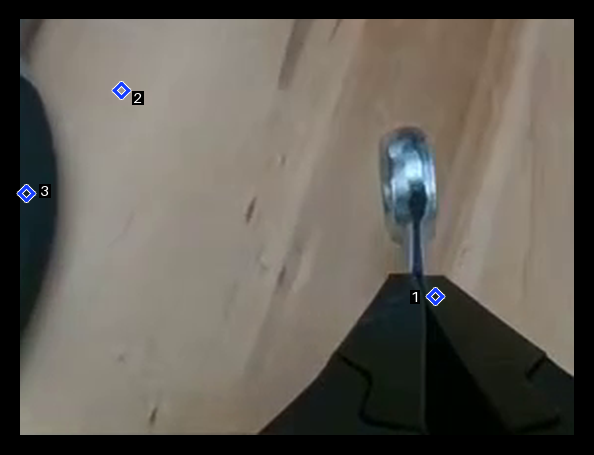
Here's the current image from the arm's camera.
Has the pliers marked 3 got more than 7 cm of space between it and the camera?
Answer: Yes.
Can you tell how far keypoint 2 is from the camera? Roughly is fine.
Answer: Seen from the camera, keypoint 2 lies at a depth of 16 cm.
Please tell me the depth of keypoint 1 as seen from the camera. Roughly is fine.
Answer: From the viewpoint of this photo, keypoint 1 is 9 cm away.
